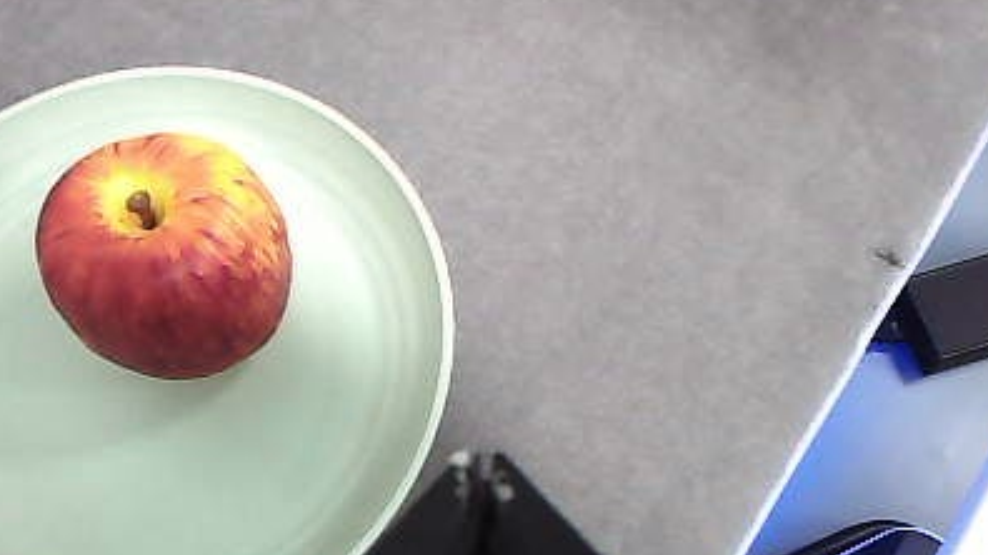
Q: If the gripper is at the image centre, which way, left or right, must it move in the image to reach the apple?
A: left
Q: To move the apple toward the middle of the image, do I slide it left or right?
A: right
